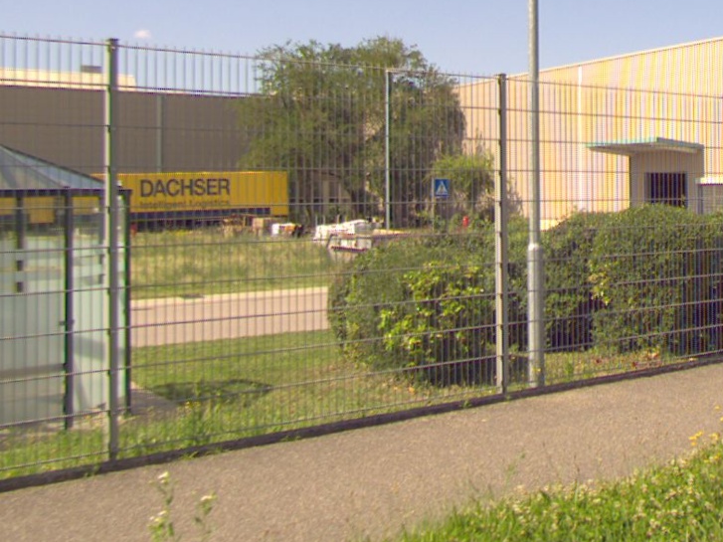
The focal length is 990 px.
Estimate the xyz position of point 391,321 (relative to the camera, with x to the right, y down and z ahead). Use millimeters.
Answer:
(298, 442, 9155)

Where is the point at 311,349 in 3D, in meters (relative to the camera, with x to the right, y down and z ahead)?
(-0.67, 1.10, 15.17)

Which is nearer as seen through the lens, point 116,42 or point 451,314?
point 116,42

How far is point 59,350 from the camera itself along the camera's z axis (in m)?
10.5

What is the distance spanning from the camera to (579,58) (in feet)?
194

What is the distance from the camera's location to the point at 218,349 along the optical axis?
15.9 meters

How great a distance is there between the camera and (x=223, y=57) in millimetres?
5527

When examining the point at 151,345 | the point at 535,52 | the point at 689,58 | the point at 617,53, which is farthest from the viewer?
the point at 617,53

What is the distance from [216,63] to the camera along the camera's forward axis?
5.54 metres

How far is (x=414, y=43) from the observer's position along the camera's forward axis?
241 feet

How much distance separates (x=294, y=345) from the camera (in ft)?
51.9

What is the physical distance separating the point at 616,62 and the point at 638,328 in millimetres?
49277

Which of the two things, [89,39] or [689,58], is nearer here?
[89,39]

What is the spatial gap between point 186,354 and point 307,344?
5.77ft

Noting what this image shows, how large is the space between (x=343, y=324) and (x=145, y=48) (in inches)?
223

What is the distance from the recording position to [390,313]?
9.22 m

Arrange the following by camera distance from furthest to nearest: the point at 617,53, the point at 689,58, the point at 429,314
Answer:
the point at 617,53, the point at 689,58, the point at 429,314

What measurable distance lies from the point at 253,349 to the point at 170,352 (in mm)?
1325

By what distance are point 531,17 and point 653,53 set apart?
49977mm

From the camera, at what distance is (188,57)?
213 inches

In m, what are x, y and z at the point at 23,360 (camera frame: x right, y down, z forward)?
(-3.15, 0.79, 10.36)

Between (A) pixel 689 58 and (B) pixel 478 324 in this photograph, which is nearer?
(B) pixel 478 324

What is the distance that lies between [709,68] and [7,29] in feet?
163
